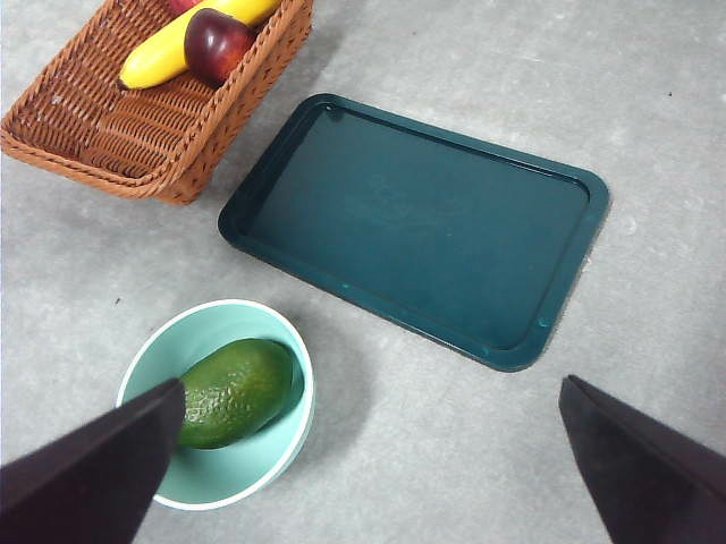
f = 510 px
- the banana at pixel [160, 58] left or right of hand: left
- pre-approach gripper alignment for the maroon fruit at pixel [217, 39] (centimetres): 12.7 to the left, then 9.7 up
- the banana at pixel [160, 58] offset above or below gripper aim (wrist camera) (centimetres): 8.3 up
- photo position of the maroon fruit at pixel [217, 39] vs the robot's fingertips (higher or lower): higher
